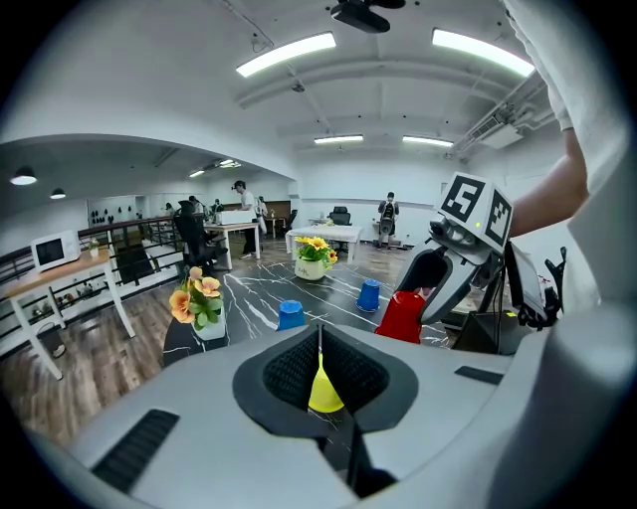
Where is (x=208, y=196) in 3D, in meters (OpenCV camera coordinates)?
(-4.946, -2.547, 5.650)

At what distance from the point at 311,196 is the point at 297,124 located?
2.412 metres

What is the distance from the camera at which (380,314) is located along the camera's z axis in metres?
0.401

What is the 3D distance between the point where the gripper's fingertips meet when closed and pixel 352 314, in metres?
0.330

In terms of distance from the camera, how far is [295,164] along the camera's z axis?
4.840 m

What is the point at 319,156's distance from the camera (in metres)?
4.753

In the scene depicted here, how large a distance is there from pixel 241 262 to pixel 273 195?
3586 mm

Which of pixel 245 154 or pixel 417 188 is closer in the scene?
pixel 245 154

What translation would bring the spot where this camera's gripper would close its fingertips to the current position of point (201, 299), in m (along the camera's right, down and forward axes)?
(-0.228, 0.035, 0.124)

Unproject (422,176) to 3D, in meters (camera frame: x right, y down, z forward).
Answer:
(3.302, -2.431, 3.912)

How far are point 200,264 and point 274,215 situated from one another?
4.275 m

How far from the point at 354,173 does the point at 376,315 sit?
5.141 m

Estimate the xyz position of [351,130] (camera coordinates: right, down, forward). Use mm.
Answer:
(935, -3435, 3482)

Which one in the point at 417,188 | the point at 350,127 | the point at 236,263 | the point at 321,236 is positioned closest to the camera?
the point at 321,236

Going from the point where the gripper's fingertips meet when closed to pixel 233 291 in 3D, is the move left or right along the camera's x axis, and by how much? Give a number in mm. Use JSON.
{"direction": "left", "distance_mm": 307}

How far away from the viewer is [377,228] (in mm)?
4830

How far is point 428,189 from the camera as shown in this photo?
3958 mm

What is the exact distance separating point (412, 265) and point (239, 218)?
10.353 ft

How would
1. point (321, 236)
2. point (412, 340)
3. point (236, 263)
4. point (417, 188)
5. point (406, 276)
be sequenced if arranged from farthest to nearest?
point (417, 188) > point (236, 263) > point (321, 236) > point (406, 276) > point (412, 340)

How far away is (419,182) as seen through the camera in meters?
4.001

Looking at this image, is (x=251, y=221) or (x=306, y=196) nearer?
(x=251, y=221)

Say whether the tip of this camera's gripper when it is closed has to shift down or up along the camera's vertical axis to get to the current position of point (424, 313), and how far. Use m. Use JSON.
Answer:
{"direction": "down", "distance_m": 0.024}

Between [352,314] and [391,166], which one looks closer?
[352,314]

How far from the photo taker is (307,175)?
5.091 m

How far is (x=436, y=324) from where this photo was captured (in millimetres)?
338

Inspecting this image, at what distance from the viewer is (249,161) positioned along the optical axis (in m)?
3.118

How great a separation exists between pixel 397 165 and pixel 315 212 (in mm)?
3234
